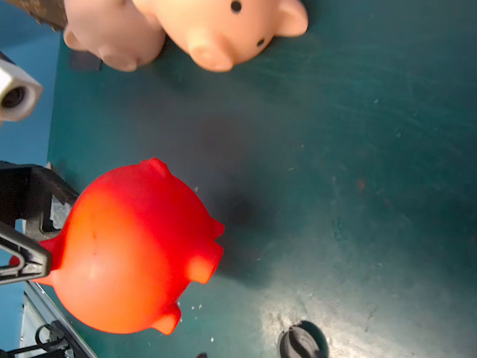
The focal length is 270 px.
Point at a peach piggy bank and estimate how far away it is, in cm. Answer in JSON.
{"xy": [222, 26], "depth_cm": 19.1}
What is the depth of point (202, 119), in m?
0.283
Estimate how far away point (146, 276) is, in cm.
16.3
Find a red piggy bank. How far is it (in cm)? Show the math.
Location: (134, 245)
Opposite edges: (74, 204), (183, 291)
Size in pixels = sqrt((183 - 74)^2 + (291 - 204)^2) = 139 px
Actual size: about 8.5 cm
Distance = focal length * actual size / size in pixels = 270 * 8.5 / 139 = 16.5 cm
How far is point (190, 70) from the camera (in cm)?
29.9
